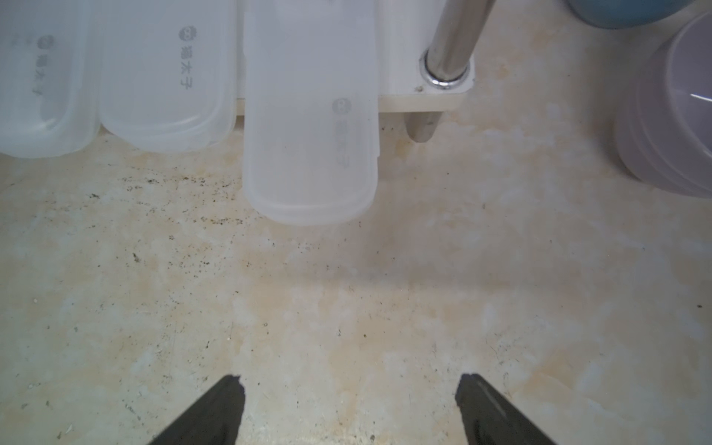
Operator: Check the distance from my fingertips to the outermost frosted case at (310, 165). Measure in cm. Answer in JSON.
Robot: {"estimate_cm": 9.6}
